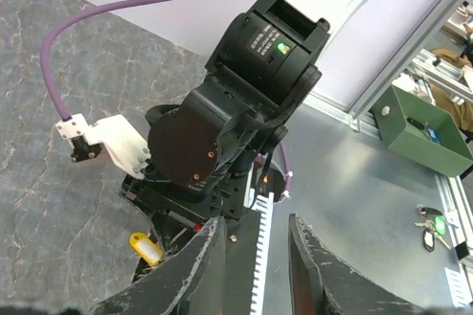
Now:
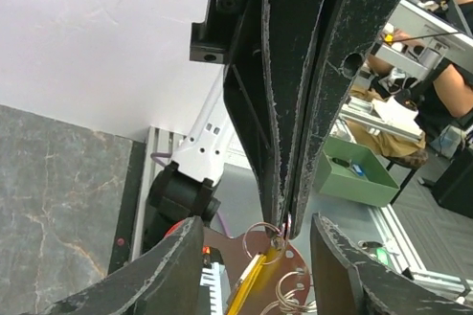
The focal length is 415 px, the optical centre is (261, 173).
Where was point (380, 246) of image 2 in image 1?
[440, 214]
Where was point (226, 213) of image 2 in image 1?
[290, 147]
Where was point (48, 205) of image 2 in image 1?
[123, 105]
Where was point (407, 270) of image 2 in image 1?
[463, 244]
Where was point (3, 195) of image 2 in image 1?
[84, 88]
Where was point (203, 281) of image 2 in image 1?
[256, 207]
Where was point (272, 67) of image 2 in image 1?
moved
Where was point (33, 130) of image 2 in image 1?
[120, 33]
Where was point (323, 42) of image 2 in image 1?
moved
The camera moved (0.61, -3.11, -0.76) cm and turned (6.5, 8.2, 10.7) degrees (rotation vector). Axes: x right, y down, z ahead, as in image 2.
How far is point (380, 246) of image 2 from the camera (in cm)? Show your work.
Match in image 1: (440, 214)
Lens distortion: small
Corrected for the turn = (440, 214) rotated by (-6.5, -8.2, -10.7) degrees = (384, 231)
Disparity in y = 231 - 246 = -15 px
Pixels from centre = 231 - 173 = 58 px
Depth = (focal length * move down - pixels from centre * move ahead) / disparity = (415 * (-3.11) - 58 * (-0.76)) / (-15) = (-1290.65 - (-44.08)) / (-15) = -1246.57 / (-15) = 83.1 cm
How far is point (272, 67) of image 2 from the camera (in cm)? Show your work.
Match in image 1: it moved, so can't triangulate
Depth: about 15.0 cm
